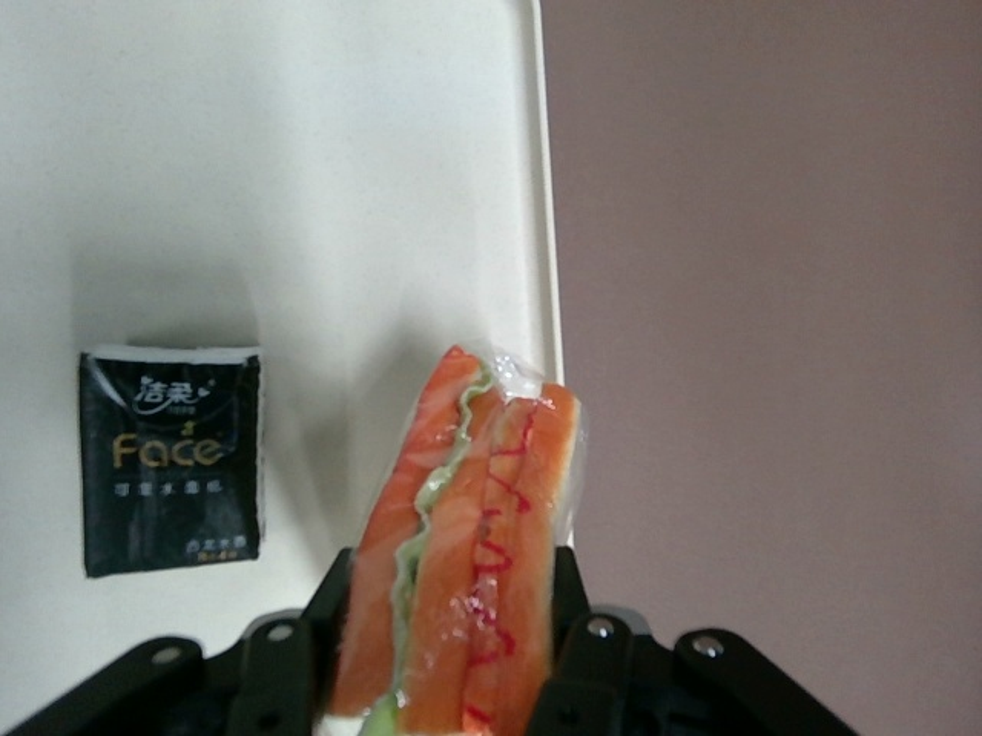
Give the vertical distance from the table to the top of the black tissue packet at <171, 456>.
Around 0.028 m.
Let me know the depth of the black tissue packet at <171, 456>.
Around 0.191 m.
